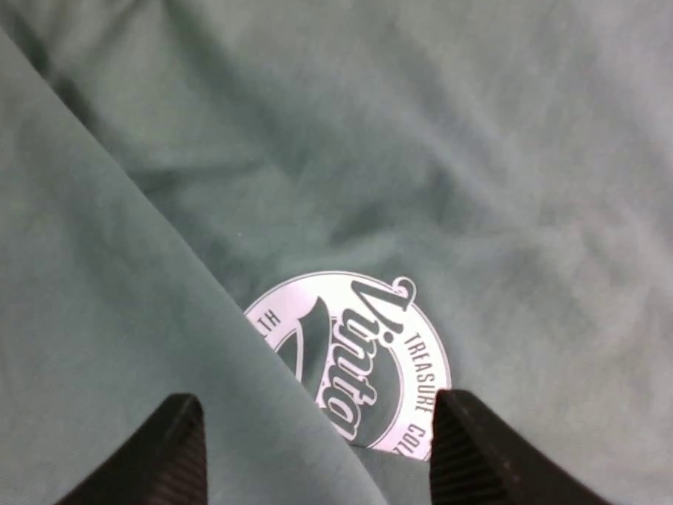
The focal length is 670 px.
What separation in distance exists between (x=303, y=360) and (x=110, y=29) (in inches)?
5.46

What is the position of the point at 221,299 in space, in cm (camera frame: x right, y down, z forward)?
(-4.1, 1.7, 23.8)

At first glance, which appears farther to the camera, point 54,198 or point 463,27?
point 463,27

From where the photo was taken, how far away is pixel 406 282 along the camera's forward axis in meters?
0.249

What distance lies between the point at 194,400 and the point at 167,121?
15.6cm

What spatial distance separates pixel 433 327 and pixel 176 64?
134 mm

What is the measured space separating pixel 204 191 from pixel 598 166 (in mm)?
149

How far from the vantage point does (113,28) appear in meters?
0.244

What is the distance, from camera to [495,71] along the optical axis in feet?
0.859

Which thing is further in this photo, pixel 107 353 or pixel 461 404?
pixel 107 353

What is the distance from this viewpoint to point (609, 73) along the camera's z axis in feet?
0.881

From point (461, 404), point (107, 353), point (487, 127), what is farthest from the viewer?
point (487, 127)

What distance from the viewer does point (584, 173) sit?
0.262 metres

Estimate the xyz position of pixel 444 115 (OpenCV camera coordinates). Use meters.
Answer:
(0.040, -0.051, 0.257)

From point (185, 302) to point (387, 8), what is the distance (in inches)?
5.23

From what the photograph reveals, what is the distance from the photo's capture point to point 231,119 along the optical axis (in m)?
0.246

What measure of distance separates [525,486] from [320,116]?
0.186 meters

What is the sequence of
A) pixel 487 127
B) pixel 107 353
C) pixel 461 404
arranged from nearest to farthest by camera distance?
pixel 461 404 → pixel 107 353 → pixel 487 127

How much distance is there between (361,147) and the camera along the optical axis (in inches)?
9.89

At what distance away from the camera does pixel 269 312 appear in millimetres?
241

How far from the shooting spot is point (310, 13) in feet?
0.832

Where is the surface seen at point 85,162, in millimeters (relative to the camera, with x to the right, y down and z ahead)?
(-89, -32, 236)

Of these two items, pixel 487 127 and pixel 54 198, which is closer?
pixel 54 198
